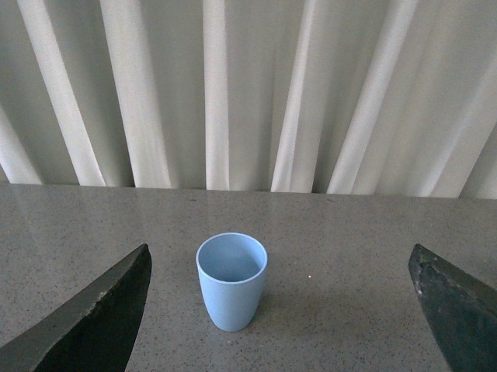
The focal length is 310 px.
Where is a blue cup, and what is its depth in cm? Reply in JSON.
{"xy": [231, 259], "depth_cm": 39.3}
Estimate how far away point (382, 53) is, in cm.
48.3
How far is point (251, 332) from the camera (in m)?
0.379
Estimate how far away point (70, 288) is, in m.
0.431
